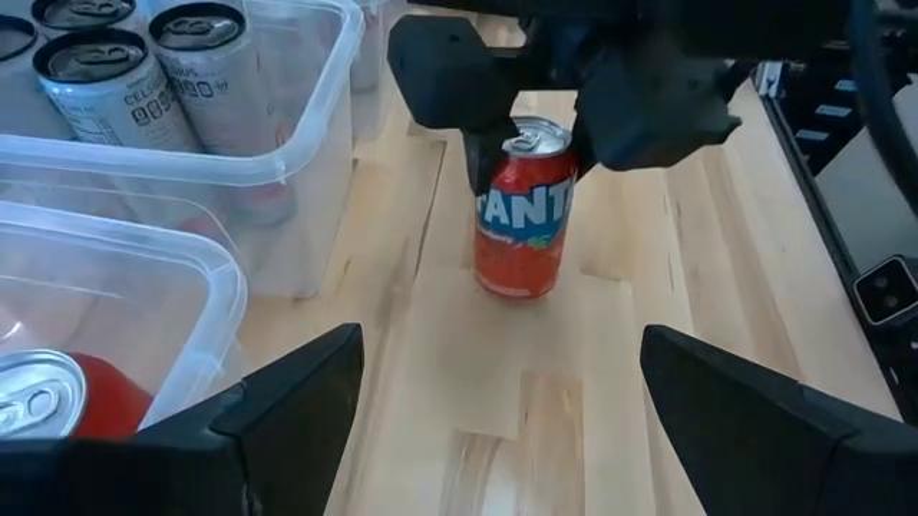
> Quick check: width of the red soda can at (x=524, y=208)? Tell me briefly.
It's about 5.8 cm across.
> From the image, estimate how long the red soda can at (x=524, y=208) really is. Tell me briefly.
Looks like 12.6 cm.
> What depth does the camera see the red soda can at (x=524, y=208) at? Tell me briefly.
I'd say 28.6 cm.
